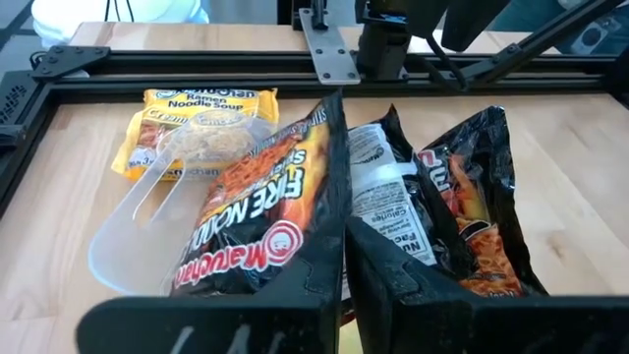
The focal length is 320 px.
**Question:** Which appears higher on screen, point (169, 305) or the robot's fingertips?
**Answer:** The robot's fingertips

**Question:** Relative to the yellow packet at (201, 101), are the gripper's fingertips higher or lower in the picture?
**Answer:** Lower

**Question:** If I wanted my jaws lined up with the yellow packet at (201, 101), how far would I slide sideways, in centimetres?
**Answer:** Left by 12.3 cm

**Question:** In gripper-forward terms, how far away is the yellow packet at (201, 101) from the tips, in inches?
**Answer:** ~8.6 in

